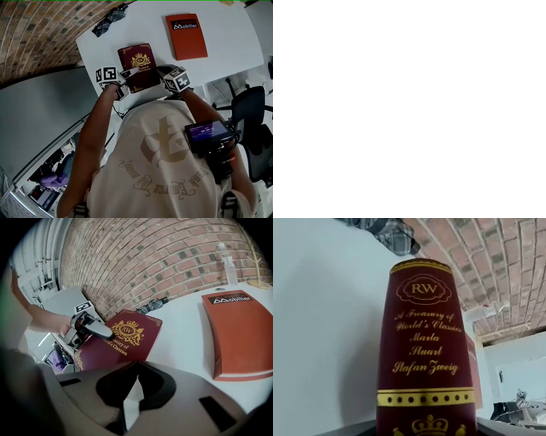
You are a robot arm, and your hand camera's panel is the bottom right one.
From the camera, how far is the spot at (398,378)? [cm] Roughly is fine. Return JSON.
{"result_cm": 7}
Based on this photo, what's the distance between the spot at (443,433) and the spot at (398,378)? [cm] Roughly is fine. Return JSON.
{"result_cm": 4}
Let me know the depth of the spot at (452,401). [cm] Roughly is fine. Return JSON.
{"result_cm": 6}
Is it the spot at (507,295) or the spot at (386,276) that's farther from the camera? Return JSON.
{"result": "spot at (507,295)"}
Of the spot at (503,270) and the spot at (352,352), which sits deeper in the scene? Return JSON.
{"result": "spot at (503,270)"}
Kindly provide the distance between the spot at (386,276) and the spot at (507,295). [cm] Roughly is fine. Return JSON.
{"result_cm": 64}
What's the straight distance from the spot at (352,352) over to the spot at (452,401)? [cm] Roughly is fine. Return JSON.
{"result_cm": 12}
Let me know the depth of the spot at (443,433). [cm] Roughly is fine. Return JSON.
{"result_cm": 5}
